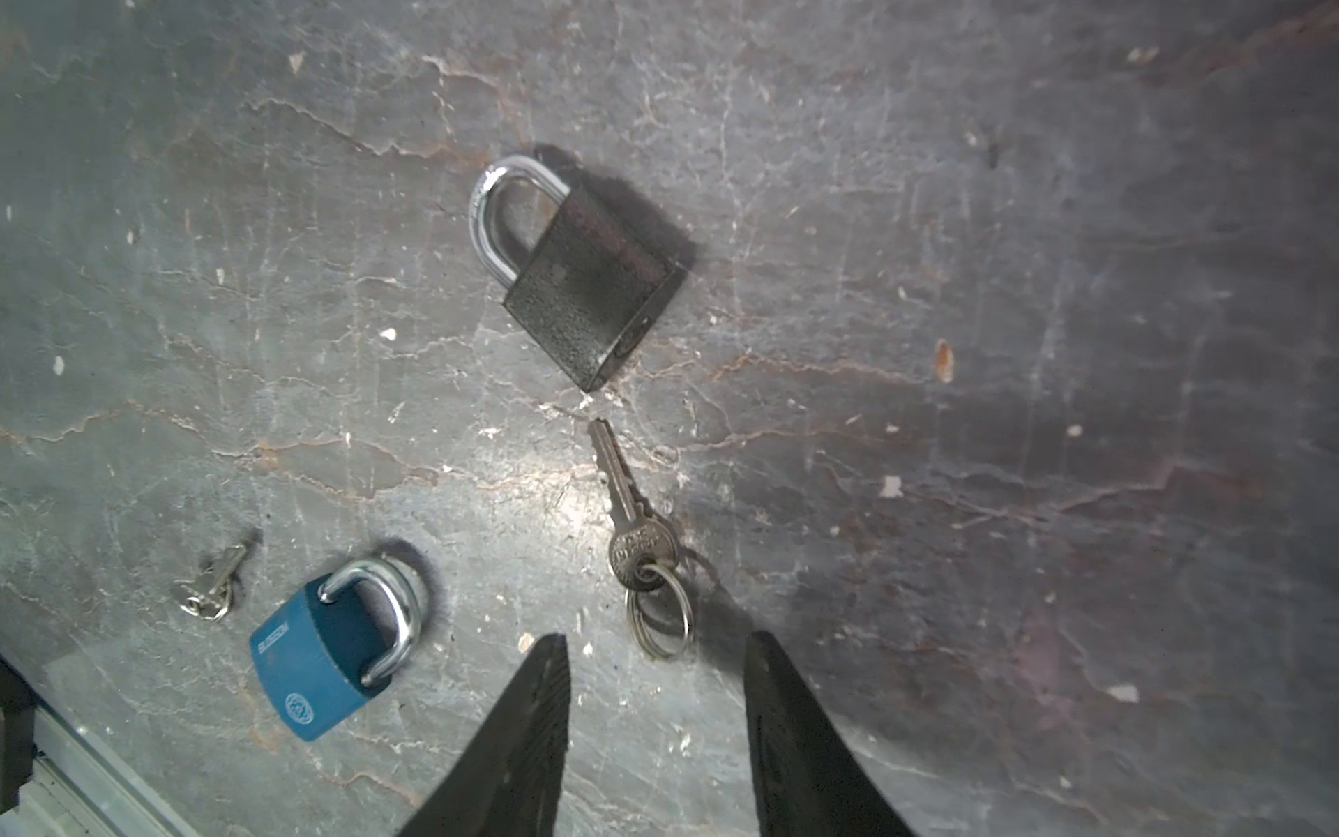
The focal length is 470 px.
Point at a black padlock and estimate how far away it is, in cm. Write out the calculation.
Position in the image: (593, 289)
Edge pixels: (511, 313), (608, 207)
Apparent size = √((608 - 511)² + (313 - 207)²) = 144 px
Physical size ≈ 3.1 cm
Depth = focal length · physical size / apparent size = 470 · 3.1 / 144 = 10.1 cm
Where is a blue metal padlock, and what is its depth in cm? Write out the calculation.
Position in the image: (323, 658)
Edge pixels: (301, 591), (377, 693)
Apparent size = √((377 - 301)² + (693 - 591)²) = 127 px
Physical size ≈ 3.6 cm
Depth = focal length · physical size / apparent size = 470 · 3.6 / 127 = 13.3 cm
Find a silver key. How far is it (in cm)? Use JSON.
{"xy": [202, 597], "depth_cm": 16.5}
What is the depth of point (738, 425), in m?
0.104
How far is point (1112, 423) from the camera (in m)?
0.083
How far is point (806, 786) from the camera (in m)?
0.060
